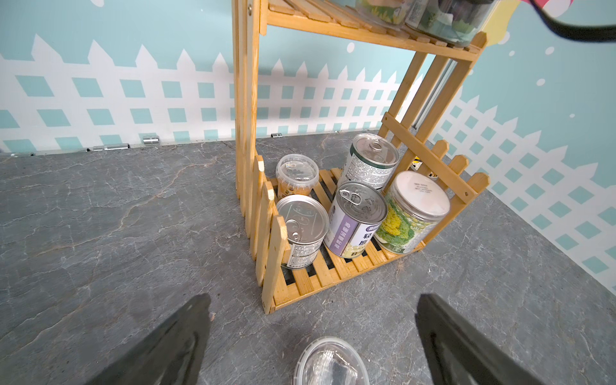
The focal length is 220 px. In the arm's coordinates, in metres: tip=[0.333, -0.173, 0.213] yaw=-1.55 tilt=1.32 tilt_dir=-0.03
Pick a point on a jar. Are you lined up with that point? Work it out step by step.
Jar: pixel (417, 199)
Going straight down, the gripper lands: below the picture
Error right in the picture: about 0.169 m
Error up in the picture: about 0.176 m
Picture right, in the arm's axes = (cos(yaw), sin(yaw)) = (cos(-1.55), sin(-1.55)) = (0.021, -1.000)
Picture up, in the arm's axes = (-sin(yaw), cos(yaw)) = (1.000, 0.021)
Move = error right * picture right + error up * picture up = 0.169 * (0.021, -1.000) + 0.176 * (1.000, 0.021) = (0.180, -0.165) m
Target = tip + move = (0.333, -0.173) + (0.180, -0.165) = (0.513, -0.338) m
Length of the move = sqrt(0.180^2 + (-0.165)^2) = 0.244 m
Lined up (within 0.02 m)? 0.244 >= 0.02, so no
